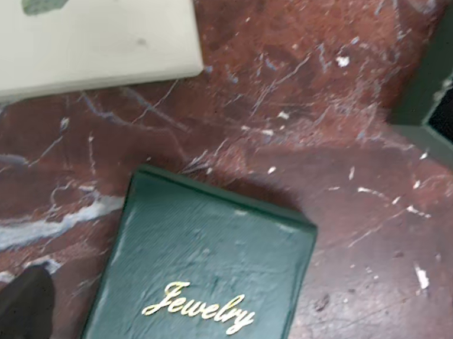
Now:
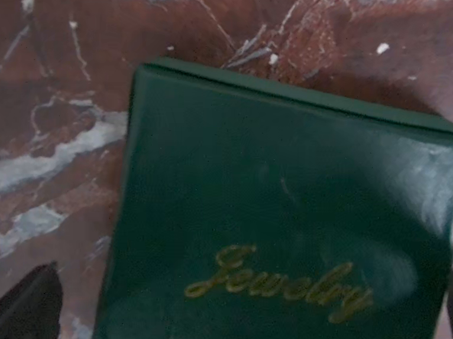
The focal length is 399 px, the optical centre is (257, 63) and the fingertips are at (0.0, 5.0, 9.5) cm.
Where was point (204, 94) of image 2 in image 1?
[170, 190]
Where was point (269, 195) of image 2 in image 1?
[199, 252]
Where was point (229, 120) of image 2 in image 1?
[182, 206]
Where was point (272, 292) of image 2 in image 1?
[195, 312]
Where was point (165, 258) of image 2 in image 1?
[133, 289]
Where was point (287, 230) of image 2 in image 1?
[208, 274]
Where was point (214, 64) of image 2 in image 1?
[174, 170]
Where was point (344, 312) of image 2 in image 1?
[236, 327]
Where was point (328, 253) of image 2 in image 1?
[230, 290]
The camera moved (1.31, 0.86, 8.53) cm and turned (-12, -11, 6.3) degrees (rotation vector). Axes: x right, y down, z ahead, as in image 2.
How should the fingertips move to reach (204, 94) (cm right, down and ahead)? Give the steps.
In image 1: (170, 190)
Lens distortion: small
Without the rotation = (170, 190) rotated by (12, 11, -6.3) degrees = (259, 105)
Parallax in x = 259 - 204 = 55 px
Pixels from centre = 259 - 257 = 2 px
Depth = (focal length * move right - pixels from centre * move ahead) / parallax = (399 * 1.31 - 2 * 8.53) / 55 = (522.69 - 17.06) / 55 = 505.63 / 55 = 9.2 cm
Right of the camera = (x - centre x) * depth / focal length = (204 - 257) * 9.2 / 399 = -1.2 cm
Down from the camera = (y - centre y) * depth / focal length = (94 - 63) * 9.2 / 399 = 0.7 cm
From the fingertips = (right, down, depth) - fingertips = (-1.2, 0.7, 9.2) - (0.0, 5.0, 9.5) = (-1.2, -4.3, -0.3) cm
Between the fingers? no
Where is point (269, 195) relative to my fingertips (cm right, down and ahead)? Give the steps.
In image 1: (199, 252)
Lens distortion: small, but non-square pixels can throw off triangulation
Depth: about 9.1 cm
Right of the camera: about 0.3 cm
Down from the camera: about 2.8 cm
From the fingertips = (right, down, depth) - fingertips = (0.3, 2.8, 9.1) - (0.0, 5.0, 9.5) = (0.3, -2.2, -0.4) cm
Between the fingers? no
